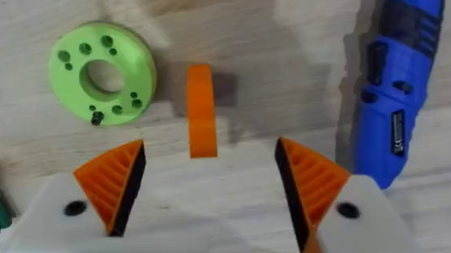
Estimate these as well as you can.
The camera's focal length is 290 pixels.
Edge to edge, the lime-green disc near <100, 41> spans 8.8 centimetres.
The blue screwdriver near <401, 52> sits 22.4 centimetres from the camera.
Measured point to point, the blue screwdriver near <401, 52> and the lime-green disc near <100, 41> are 23.5 centimetres apart.
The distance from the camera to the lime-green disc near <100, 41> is 23.2 centimetres.
